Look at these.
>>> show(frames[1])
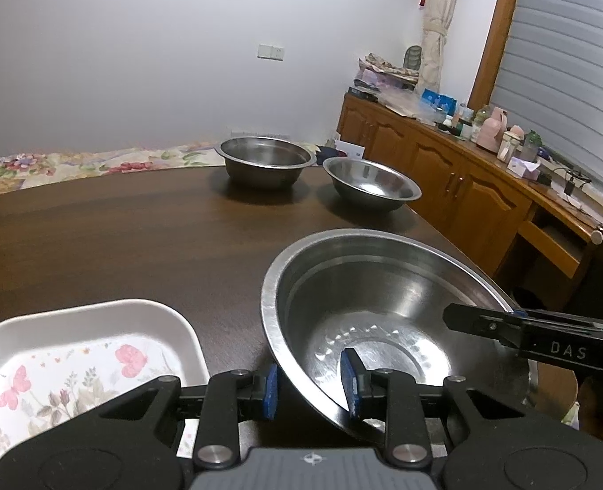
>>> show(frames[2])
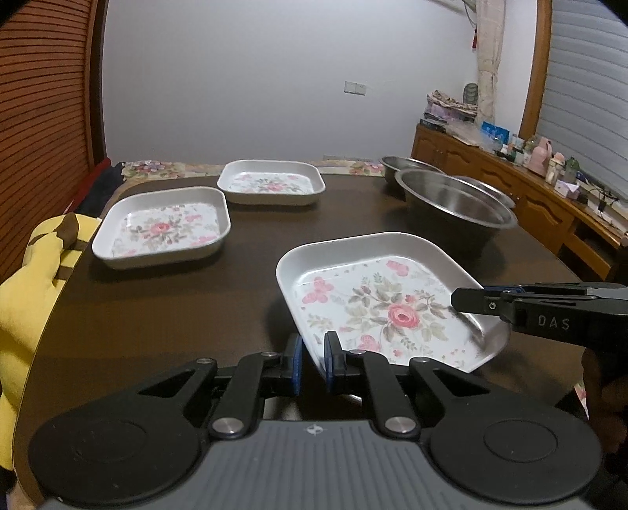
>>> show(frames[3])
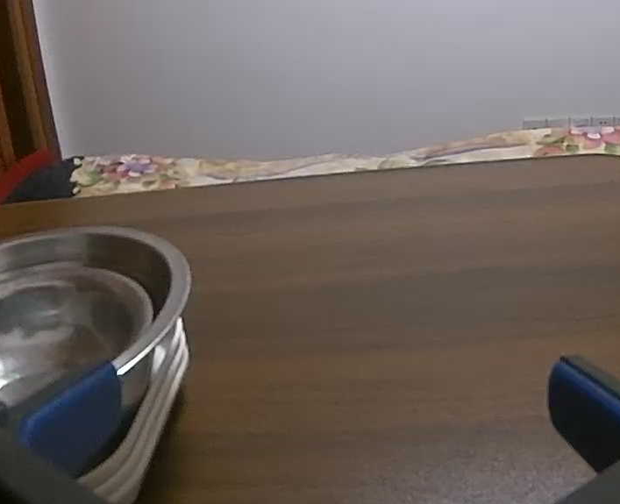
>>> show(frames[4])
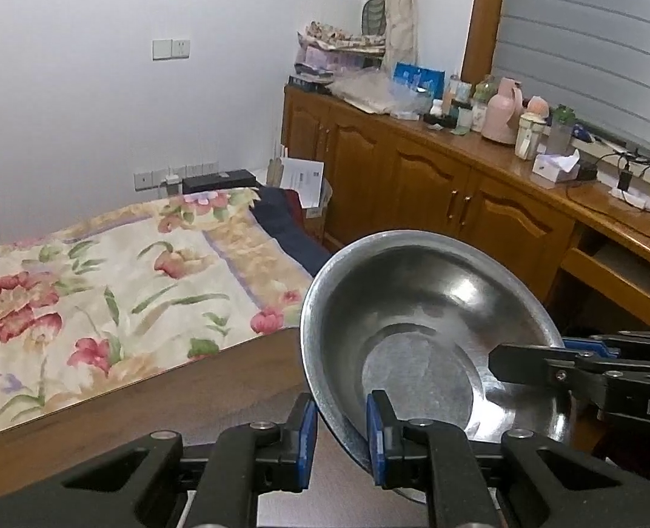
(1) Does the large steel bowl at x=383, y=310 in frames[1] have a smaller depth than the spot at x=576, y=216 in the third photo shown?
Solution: Yes.
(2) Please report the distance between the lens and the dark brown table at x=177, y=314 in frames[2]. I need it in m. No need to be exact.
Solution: 0.21 m.
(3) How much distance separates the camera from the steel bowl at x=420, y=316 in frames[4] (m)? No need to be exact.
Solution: 0.22 m.
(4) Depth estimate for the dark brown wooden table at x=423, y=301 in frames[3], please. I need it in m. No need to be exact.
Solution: 0.38 m.
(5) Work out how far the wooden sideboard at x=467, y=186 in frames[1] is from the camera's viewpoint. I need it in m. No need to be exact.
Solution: 1.34 m.
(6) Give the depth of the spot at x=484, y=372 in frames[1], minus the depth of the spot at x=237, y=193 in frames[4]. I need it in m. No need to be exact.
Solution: -1.22 m.
